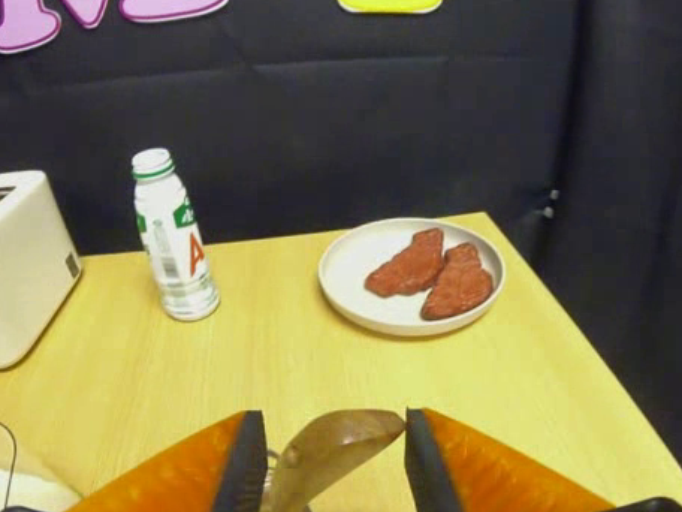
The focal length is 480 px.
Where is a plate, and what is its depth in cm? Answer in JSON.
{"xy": [371, 243], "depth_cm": 60.2}
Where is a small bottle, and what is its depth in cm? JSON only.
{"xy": [166, 217], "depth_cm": 45.2}
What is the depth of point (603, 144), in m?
0.747
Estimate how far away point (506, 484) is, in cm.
8.8
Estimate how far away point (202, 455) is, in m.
0.108
